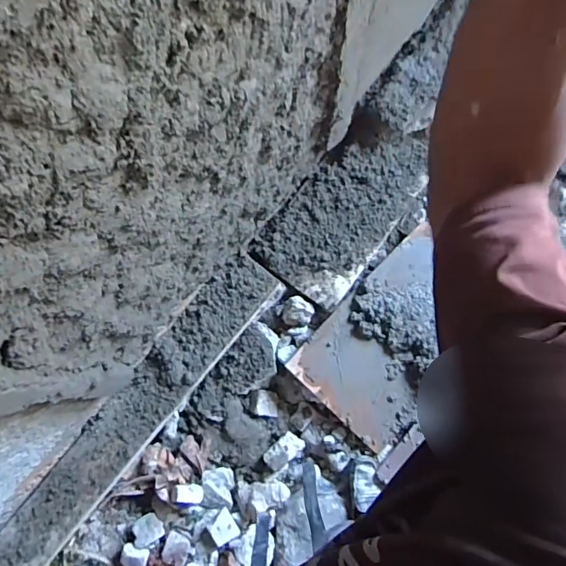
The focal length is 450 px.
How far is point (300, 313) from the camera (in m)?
1.40
